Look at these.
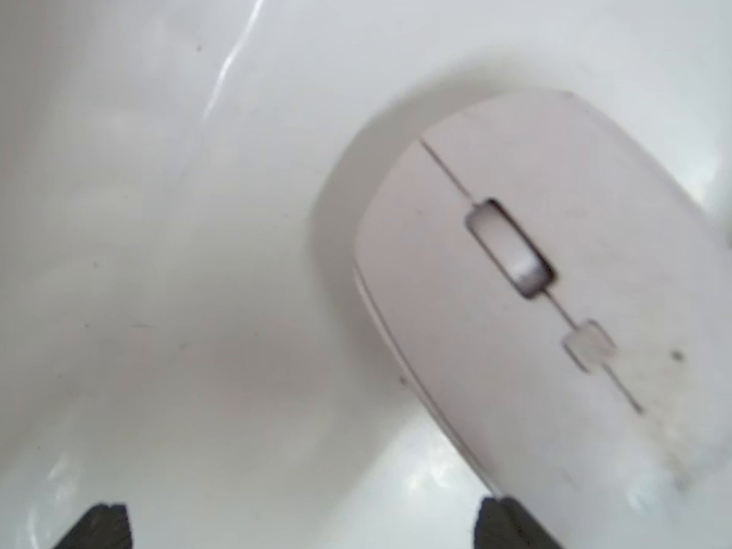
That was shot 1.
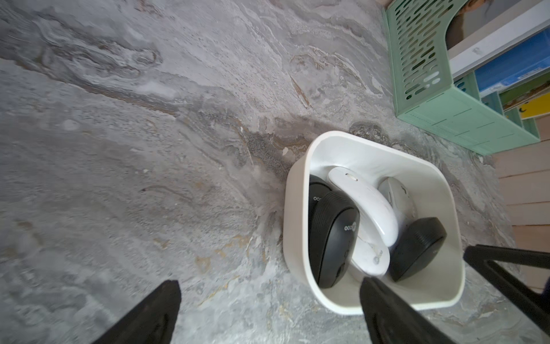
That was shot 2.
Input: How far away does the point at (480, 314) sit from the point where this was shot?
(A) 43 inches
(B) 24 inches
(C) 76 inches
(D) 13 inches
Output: (D) 13 inches
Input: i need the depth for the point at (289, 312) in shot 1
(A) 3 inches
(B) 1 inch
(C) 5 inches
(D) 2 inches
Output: (C) 5 inches
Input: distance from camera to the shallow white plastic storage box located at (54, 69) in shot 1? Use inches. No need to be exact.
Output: 4 inches
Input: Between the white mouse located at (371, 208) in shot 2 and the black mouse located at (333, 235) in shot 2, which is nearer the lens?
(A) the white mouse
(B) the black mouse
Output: (B) the black mouse
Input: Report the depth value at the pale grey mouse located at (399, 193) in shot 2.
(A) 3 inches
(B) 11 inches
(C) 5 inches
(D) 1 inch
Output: (B) 11 inches
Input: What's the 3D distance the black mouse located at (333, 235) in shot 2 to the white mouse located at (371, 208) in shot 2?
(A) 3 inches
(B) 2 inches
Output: (A) 3 inches
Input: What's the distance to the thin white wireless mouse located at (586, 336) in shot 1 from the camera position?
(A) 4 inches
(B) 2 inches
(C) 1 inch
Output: (A) 4 inches
